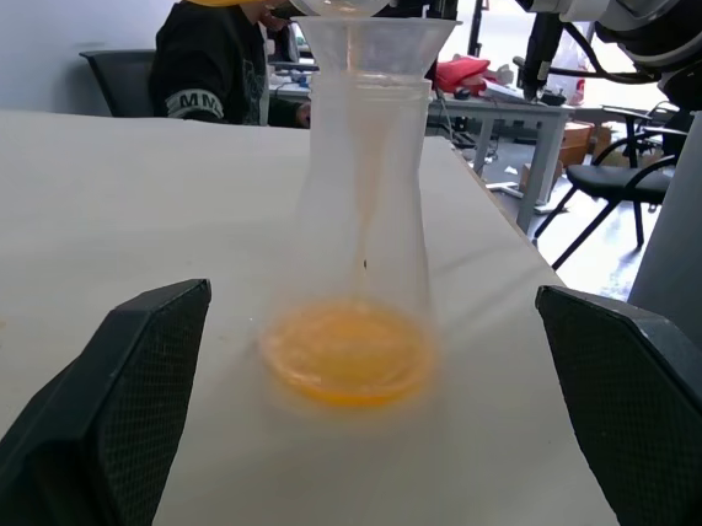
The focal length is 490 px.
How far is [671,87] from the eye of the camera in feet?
1.123

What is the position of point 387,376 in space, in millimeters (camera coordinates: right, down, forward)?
(17, 54, 231)

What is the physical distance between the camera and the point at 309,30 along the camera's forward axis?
16.3 cm

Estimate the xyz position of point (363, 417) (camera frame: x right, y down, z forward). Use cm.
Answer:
(0.5, 6.8, 21.2)

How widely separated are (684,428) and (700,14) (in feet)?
1.115

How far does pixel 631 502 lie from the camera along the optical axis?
0.235ft

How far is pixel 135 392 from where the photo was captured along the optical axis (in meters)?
0.065

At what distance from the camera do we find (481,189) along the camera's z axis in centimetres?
56.3

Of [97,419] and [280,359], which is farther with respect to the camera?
[280,359]

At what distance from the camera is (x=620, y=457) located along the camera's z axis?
0.242ft

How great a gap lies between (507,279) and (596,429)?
290mm

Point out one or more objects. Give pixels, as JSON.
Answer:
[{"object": "clear funnel", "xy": [378, 43]}]

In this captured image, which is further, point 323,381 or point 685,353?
point 323,381

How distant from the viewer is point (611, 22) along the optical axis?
30.3cm

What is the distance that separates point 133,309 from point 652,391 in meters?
0.077

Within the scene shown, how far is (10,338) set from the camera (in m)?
0.236

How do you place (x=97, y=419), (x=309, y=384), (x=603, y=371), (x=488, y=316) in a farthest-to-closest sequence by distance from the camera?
1. (x=488, y=316)
2. (x=309, y=384)
3. (x=603, y=371)
4. (x=97, y=419)
